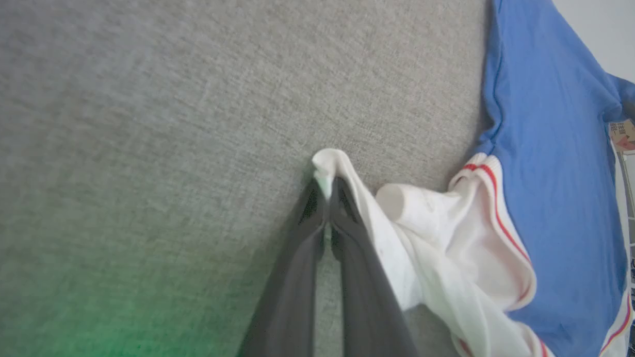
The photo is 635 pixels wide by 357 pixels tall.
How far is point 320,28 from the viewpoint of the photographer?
9.1 centimetres

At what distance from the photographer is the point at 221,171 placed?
0.074m

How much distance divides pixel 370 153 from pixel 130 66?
0.281 feet

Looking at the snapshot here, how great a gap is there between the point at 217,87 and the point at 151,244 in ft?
0.152

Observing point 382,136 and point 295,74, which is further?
point 382,136

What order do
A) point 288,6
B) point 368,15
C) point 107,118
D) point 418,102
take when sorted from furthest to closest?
point 418,102, point 368,15, point 288,6, point 107,118

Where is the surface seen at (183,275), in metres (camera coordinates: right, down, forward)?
(-0.037, 0.027, 0.071)

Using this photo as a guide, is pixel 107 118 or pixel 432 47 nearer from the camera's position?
pixel 107 118

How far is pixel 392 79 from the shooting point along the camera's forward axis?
0.113 meters

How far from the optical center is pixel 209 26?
0.070m

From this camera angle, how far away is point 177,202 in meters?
0.069

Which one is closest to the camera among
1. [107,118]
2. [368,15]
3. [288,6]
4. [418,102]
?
[107,118]

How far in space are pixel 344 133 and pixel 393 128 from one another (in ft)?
0.095

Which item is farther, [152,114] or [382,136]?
[382,136]

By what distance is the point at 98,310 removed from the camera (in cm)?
6.2

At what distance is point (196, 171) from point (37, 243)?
0.124 ft

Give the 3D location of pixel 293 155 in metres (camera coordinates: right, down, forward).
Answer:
(-0.008, -0.008, 0.087)

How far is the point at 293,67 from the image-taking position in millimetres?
85

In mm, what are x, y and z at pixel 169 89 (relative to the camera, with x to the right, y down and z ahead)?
(-39, -24, 66)

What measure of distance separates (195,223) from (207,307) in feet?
0.083

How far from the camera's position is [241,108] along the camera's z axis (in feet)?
0.248

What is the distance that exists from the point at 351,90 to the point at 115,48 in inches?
2.98

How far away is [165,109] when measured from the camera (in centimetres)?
6.5
